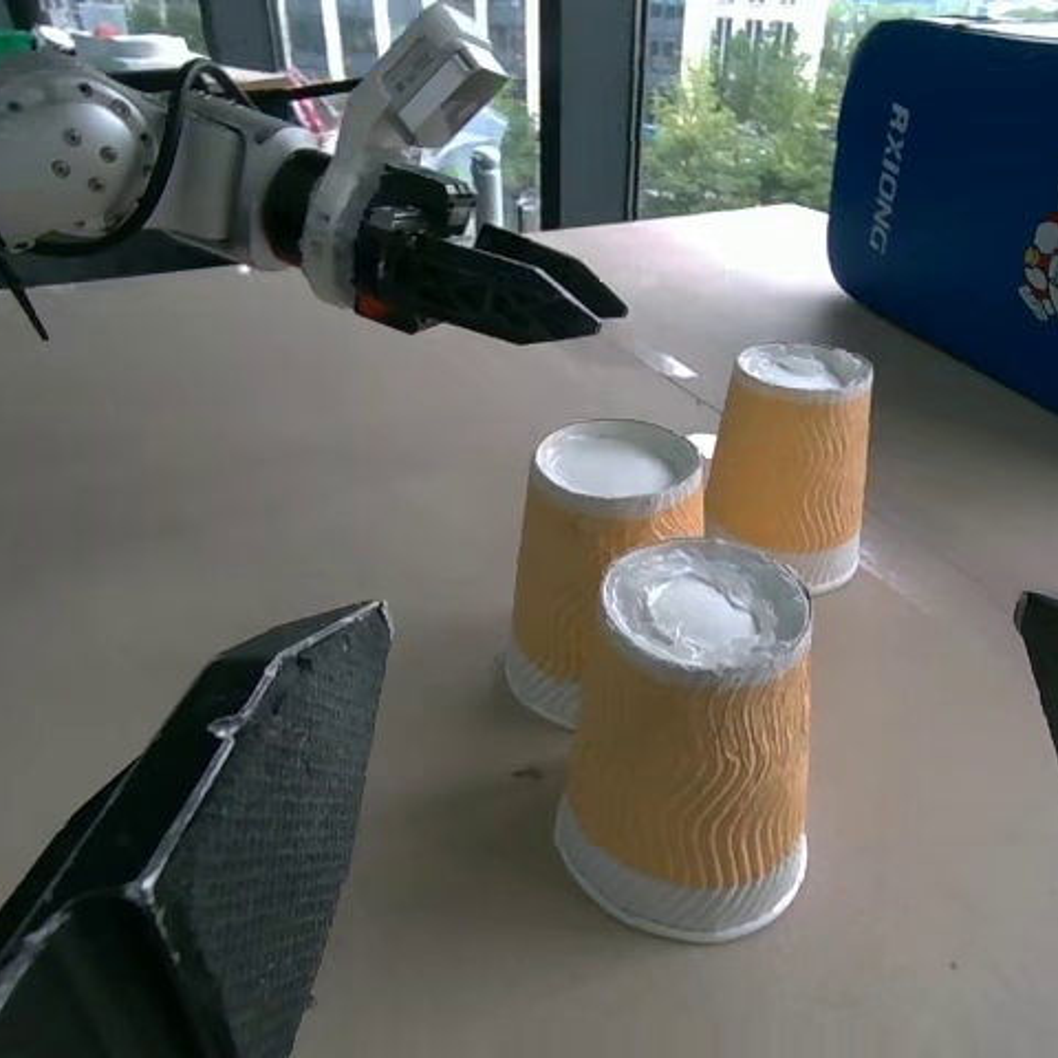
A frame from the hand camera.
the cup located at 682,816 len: 10.3 centimetres.
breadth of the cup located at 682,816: 5.9 centimetres.
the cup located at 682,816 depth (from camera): 21.1 centimetres.
